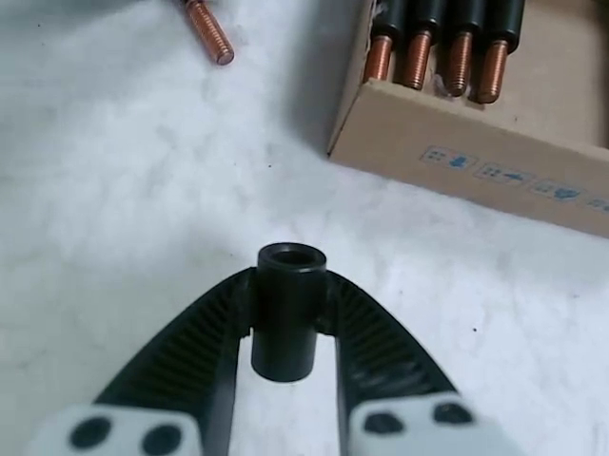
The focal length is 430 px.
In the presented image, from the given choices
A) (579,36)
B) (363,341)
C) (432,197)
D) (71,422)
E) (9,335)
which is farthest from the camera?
(579,36)

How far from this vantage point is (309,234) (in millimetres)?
171

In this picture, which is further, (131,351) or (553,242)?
(553,242)

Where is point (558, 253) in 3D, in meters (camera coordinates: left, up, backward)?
(-0.105, -0.011, -0.187)

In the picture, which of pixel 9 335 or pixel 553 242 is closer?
pixel 9 335

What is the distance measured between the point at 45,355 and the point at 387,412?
12.0cm

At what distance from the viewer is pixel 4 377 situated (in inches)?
5.39

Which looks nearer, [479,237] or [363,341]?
[363,341]

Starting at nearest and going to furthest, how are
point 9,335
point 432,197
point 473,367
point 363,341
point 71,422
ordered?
point 71,422 < point 363,341 < point 9,335 < point 473,367 < point 432,197

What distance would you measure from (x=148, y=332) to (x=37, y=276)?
43 mm

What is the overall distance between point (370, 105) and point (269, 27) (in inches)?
3.39

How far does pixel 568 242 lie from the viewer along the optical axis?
0.19 meters

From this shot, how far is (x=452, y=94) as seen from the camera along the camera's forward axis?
0.19m

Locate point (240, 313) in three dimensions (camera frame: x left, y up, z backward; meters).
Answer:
(0.020, -0.022, -0.113)

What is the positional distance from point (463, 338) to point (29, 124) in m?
0.19

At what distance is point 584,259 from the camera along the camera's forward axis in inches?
7.39

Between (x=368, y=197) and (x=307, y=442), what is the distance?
96mm

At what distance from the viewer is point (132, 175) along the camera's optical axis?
0.17 m

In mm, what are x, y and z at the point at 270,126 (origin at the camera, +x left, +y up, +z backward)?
(19, 43, -183)

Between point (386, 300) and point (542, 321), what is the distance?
6.6cm

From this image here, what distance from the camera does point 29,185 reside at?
0.16 meters

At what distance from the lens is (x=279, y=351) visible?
0.411ft

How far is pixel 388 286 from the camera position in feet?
0.56
